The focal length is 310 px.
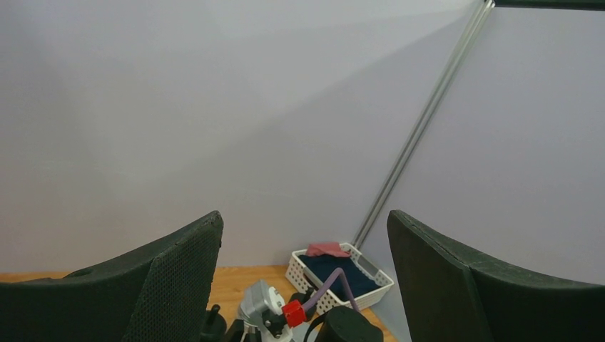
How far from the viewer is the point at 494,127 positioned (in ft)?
2.694

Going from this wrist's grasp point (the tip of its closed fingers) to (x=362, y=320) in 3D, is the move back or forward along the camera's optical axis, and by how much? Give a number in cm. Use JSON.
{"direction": "forward", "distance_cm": 19.6}

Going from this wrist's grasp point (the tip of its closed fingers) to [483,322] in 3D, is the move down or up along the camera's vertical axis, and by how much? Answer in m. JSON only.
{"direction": "down", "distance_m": 0.017}

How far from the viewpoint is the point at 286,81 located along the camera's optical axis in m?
0.675

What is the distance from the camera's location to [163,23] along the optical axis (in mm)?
507

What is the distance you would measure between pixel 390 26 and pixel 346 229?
2.047 feet

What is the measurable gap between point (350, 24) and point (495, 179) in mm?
538

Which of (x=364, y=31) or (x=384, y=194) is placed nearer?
(x=364, y=31)

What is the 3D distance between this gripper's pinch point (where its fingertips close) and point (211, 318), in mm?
444

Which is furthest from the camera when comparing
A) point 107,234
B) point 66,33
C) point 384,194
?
point 384,194

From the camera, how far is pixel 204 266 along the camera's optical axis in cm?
11.6

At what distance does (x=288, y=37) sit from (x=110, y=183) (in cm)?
45.3

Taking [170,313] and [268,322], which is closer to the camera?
[170,313]

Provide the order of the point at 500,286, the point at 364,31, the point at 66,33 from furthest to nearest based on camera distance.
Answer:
the point at 364,31
the point at 66,33
the point at 500,286

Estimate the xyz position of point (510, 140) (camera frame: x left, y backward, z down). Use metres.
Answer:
(-0.523, -0.788, -0.088)

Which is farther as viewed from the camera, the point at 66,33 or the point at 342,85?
the point at 342,85

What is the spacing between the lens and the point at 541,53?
76.4 centimetres

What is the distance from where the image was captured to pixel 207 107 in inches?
24.14

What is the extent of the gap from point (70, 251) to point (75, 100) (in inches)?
12.07

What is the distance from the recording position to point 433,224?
0.903m

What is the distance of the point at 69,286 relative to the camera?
0.158ft

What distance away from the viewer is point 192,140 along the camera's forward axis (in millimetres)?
628

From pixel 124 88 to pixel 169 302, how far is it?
54.9 cm

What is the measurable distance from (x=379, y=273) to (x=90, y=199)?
32.01 inches

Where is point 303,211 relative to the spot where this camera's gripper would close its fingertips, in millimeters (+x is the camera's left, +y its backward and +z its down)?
(12, -742, 91)

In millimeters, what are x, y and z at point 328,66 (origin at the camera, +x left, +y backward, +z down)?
(-48, -713, -249)

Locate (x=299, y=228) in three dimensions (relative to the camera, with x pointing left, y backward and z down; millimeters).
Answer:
(26, -914, 160)
